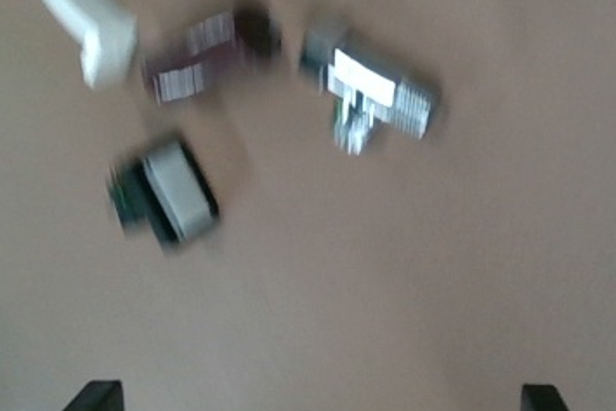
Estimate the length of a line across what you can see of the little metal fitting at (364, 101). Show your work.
Actual size ≈ 5.9 cm
Endpoints: (301, 56), (415, 138)
Size in the image = √((415 - 301)² + (138 - 56)²) = 140 px
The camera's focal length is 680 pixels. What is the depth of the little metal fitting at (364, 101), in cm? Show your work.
Distance = focal length · actual size / size in the image = 680 · 5.9 / 140 = 28.7 cm
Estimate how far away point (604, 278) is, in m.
0.28
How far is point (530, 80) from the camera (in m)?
0.26
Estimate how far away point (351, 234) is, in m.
0.32
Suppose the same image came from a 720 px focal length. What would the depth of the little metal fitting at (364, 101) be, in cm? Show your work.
Distance = focal length · actual size / size in the image = 720 · 5.9 / 140 = 30.3 cm
